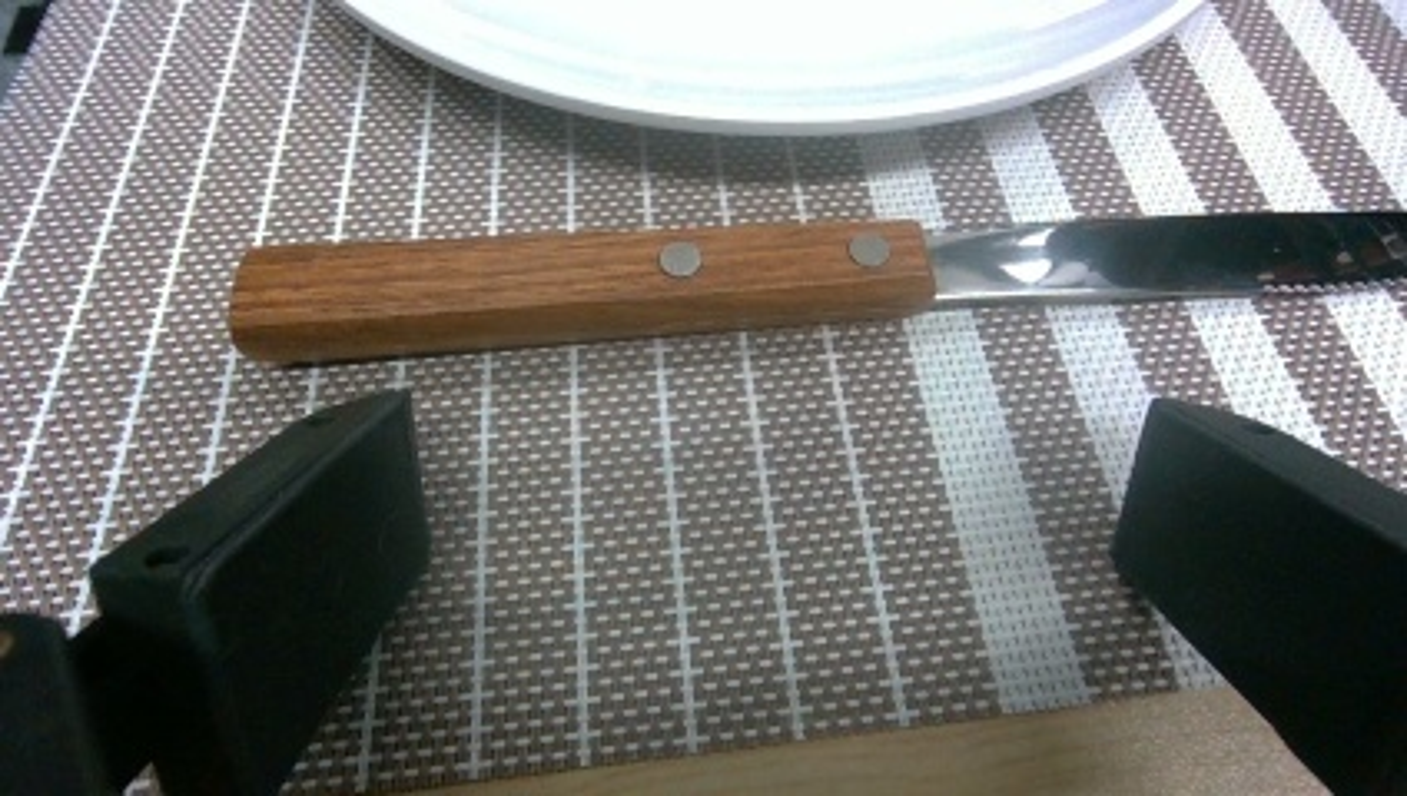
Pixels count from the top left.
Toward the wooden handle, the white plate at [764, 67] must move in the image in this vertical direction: down.
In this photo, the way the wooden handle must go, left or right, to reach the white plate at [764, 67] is right.
